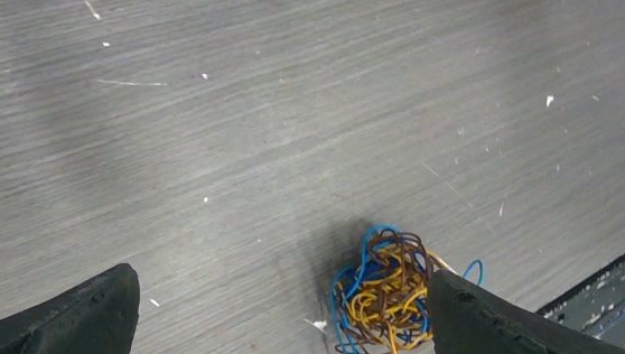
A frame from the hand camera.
How much farther off is pixel 378,117 than pixel 11,28? Pixel 378,117 is 4.5 inches farther back.
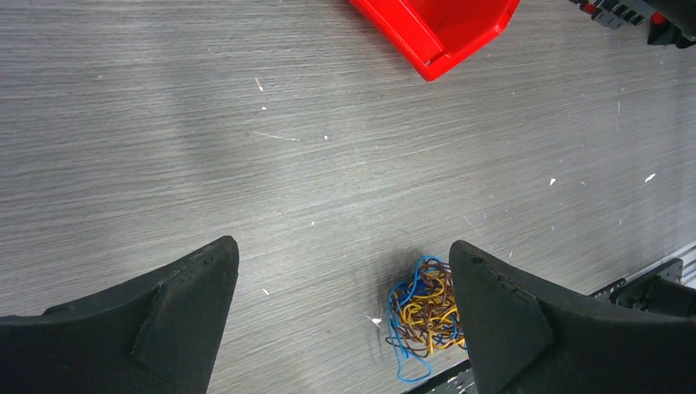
How much farther off is pixel 376,199 than pixel 116,148? Pixel 376,199 is 3.8 inches farther back.
